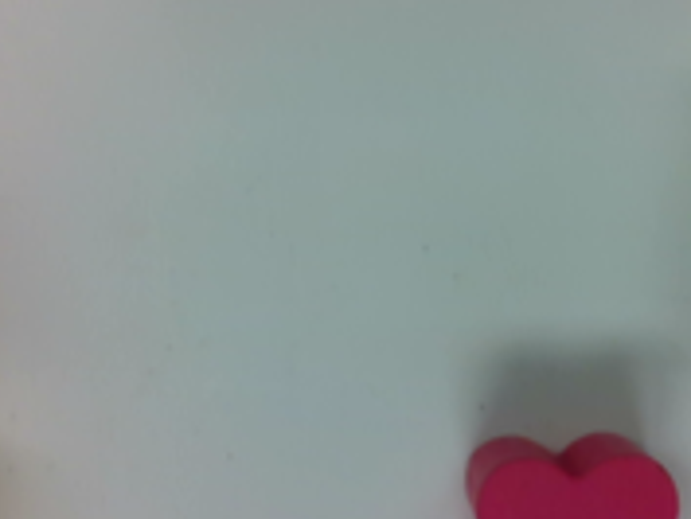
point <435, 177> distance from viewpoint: 257 millimeters
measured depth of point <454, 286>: 257 millimeters
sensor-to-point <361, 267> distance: 257 millimeters
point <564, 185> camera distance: 256 millimeters
